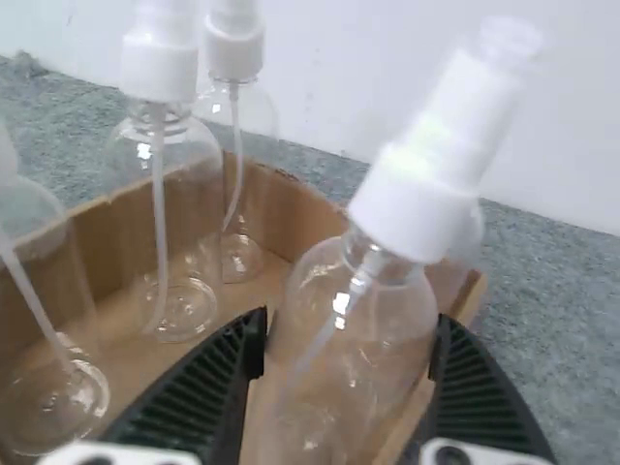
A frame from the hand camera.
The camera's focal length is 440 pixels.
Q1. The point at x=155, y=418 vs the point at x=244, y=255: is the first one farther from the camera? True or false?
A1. false

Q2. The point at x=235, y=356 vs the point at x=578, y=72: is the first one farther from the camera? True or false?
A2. false

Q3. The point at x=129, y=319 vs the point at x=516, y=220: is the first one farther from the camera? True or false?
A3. false

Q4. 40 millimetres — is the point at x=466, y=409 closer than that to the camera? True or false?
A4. false

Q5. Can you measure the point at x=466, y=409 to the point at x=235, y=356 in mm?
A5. 53

